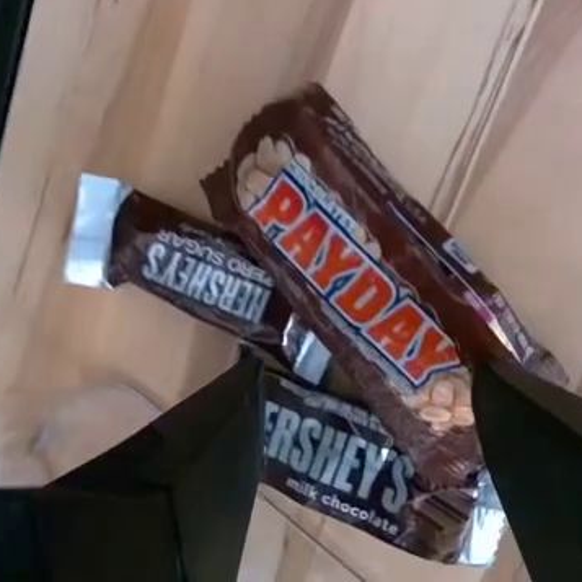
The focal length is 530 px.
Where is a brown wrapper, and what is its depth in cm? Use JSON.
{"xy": [383, 286], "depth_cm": 12.3}
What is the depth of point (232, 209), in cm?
13.4
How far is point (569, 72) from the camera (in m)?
0.124
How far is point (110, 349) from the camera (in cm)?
16.5
